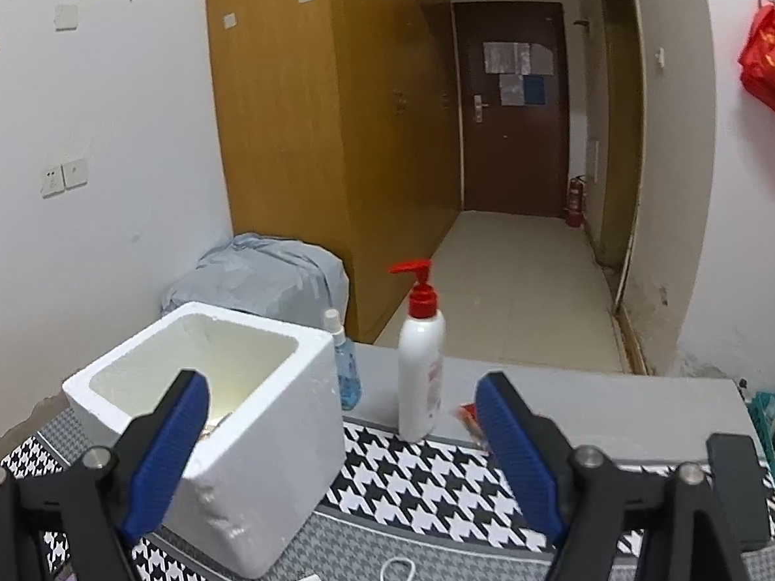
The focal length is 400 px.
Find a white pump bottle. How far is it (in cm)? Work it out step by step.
Position in the image: (421, 366)
Endpoints: (397, 352), (443, 349)
Apparent size = √((443 − 397)² + (352 − 349)²) = 46 px
Actual size ≈ 4.4 cm
Depth = focal length × actual size ÷ apparent size = 400 × 4.4 ÷ 46 = 38.3 cm
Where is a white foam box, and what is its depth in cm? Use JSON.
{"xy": [237, 449], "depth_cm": 22.4}
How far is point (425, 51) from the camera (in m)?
2.289
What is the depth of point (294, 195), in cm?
157.7
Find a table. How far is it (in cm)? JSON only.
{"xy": [601, 399], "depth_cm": 40.3}
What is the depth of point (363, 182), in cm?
159.3
